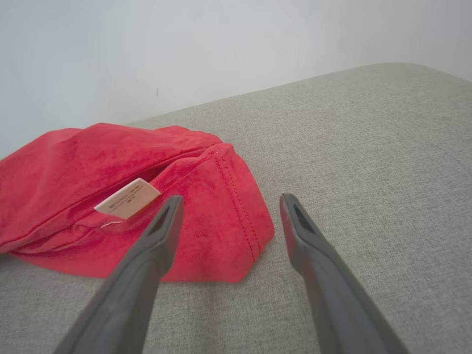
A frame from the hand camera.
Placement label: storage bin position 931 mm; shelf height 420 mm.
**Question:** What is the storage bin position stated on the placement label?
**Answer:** 931 mm

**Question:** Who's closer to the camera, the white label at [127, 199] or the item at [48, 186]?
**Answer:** The white label.

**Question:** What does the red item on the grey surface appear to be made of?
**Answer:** It appears to be made of soft fabric.

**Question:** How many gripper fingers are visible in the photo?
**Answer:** Two gripper fingers are visible.

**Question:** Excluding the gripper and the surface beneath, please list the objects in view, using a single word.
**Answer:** Cloth

